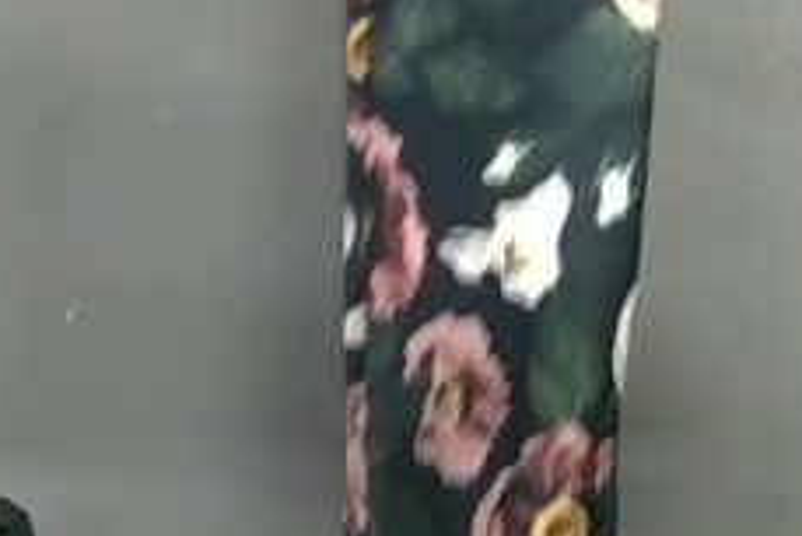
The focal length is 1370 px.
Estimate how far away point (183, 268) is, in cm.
17.1
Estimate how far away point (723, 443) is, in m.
0.17
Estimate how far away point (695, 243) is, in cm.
16.2
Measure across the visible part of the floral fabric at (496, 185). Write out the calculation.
Actual span ≈ 3.2 cm
Edges: (349, 183), (643, 187)
Span in the image = √((643 − 349)² + (187 − 183)²) = 294 px
